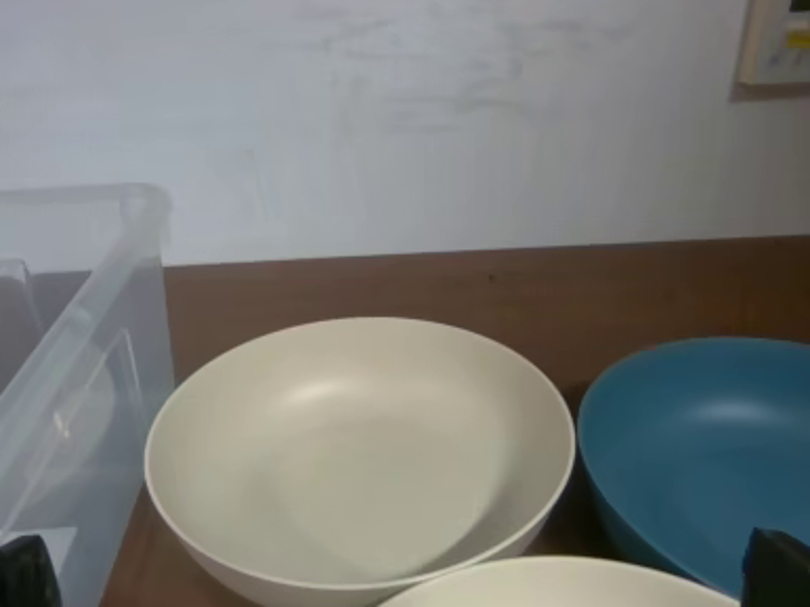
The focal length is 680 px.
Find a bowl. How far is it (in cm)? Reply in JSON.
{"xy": [361, 444], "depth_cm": 38.9}
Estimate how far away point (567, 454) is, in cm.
30.9
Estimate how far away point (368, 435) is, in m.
0.394
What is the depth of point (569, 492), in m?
0.353
